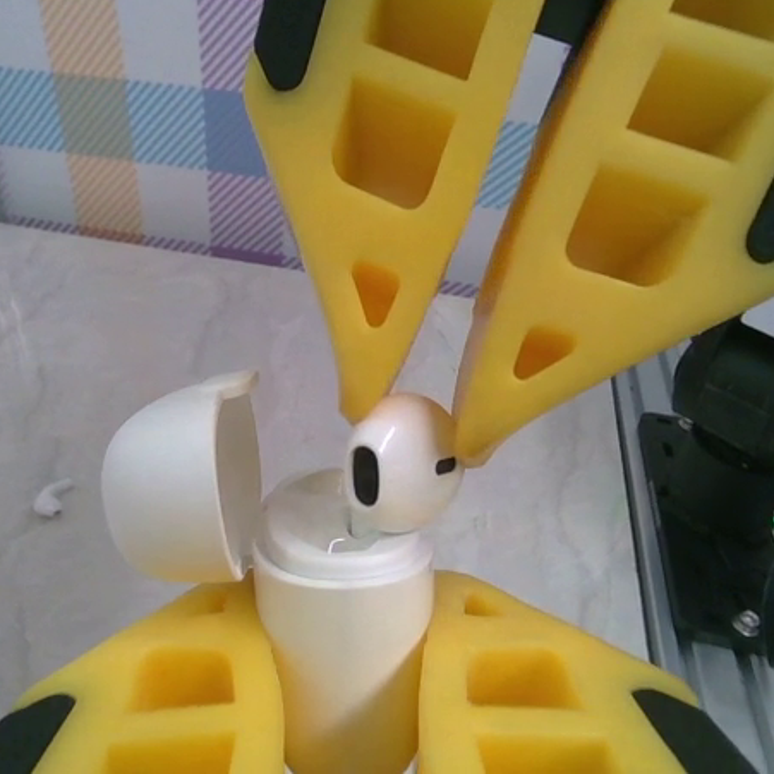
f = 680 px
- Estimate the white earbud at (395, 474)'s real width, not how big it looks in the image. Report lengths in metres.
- about 0.013 m
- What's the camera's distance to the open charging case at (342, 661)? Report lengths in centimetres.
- about 6.9 cm
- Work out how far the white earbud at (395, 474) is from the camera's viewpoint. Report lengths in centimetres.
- about 6.9 cm
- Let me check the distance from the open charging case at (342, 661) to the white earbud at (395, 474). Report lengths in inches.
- about 0.8 in
